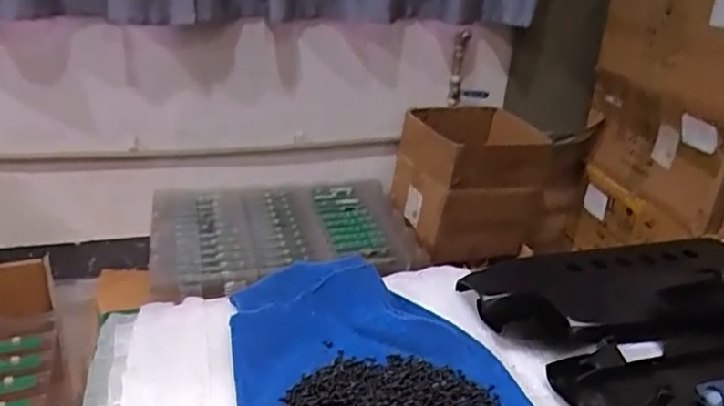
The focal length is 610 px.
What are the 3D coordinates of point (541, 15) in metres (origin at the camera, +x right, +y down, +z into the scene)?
(0.481, -0.503, 1.626)

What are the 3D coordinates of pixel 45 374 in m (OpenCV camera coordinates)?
(-0.373, 0.202, 0.713)

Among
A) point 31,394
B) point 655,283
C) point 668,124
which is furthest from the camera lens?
point 668,124

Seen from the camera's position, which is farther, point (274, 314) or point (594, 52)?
point (594, 52)

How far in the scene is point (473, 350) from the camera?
0.394 m

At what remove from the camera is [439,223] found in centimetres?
161.6

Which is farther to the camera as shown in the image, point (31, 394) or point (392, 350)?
point (31, 394)

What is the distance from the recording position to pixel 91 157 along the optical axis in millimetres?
1533

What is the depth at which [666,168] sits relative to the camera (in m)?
1.459

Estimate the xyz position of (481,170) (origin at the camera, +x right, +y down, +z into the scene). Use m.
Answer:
(0.302, -0.082, 1.526)

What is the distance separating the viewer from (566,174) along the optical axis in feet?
5.725

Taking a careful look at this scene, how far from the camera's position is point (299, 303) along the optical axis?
1.398ft

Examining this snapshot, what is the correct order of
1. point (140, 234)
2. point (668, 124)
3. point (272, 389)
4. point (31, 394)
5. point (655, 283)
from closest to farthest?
point (272, 389) < point (655, 283) < point (31, 394) < point (668, 124) < point (140, 234)

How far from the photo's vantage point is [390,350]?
0.396 meters

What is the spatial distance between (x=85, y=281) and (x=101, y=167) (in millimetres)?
390

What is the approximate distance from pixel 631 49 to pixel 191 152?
112.3 cm

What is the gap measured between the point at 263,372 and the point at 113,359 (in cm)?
10.5

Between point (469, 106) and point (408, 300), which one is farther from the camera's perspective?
point (469, 106)

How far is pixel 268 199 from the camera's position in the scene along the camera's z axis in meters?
1.617

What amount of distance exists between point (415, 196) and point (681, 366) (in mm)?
1312

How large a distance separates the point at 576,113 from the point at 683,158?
406mm

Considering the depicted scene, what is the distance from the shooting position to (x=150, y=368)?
370 millimetres

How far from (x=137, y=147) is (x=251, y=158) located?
11.63 inches
